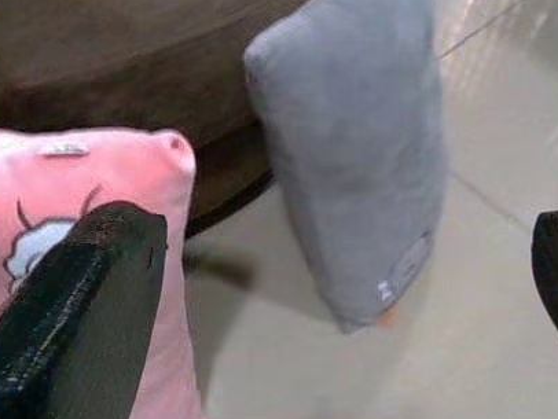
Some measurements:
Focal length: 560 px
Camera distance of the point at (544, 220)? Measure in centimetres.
Close to 9.6 cm.

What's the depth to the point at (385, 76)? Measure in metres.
The depth is 0.453 m.

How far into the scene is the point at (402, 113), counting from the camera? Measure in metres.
Maybe 0.484 m.

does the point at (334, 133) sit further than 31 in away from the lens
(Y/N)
N

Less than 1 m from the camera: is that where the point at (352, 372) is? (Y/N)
Y

